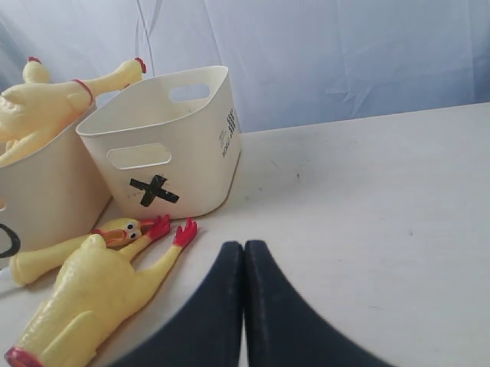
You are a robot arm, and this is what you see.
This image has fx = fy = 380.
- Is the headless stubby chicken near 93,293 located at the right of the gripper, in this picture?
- No
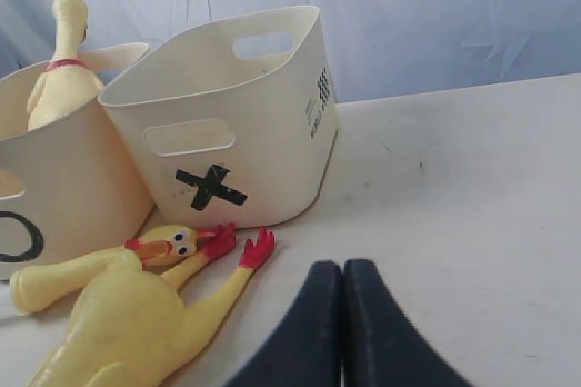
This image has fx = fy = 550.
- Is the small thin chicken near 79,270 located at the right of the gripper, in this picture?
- No
